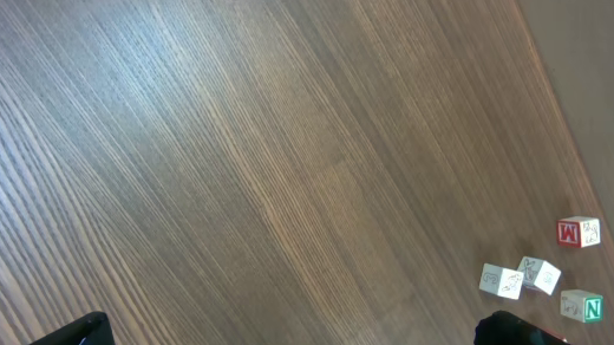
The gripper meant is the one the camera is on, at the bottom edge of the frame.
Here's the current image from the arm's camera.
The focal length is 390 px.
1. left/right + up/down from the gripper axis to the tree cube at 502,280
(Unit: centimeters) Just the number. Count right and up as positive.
21.4, -18.8
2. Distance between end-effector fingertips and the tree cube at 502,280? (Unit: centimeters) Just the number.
38.5
